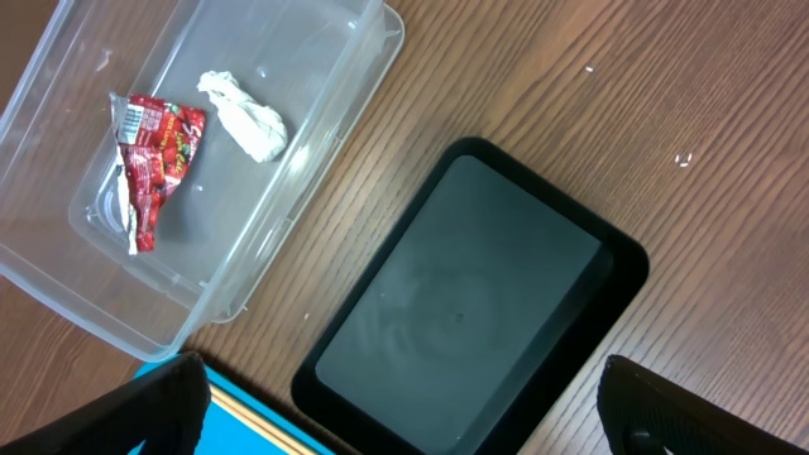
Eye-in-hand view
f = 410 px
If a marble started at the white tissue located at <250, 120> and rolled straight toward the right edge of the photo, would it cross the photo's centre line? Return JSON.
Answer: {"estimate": "yes"}
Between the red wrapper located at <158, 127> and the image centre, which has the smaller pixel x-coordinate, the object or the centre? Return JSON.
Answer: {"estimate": "the object"}
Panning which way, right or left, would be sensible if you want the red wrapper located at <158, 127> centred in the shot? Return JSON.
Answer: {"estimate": "left"}
